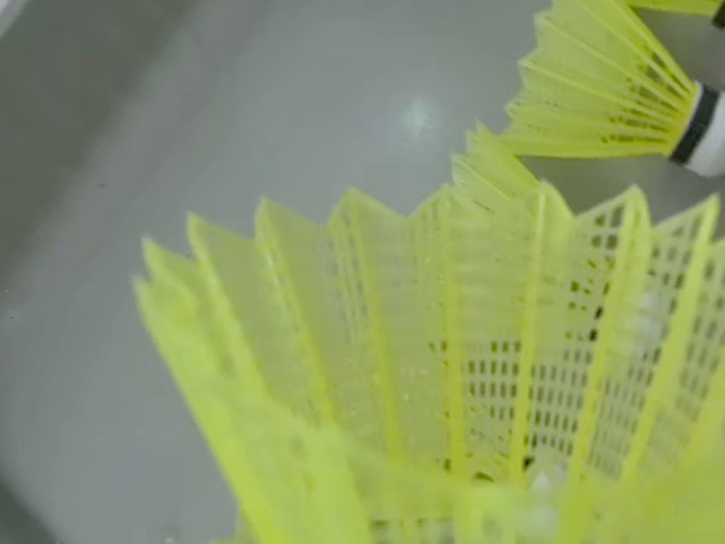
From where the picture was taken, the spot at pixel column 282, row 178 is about 0.300 metres away.
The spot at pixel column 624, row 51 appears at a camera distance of 0.224 metres.
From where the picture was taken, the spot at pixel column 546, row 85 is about 0.223 metres away.
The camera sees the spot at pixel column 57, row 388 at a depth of 0.301 metres.
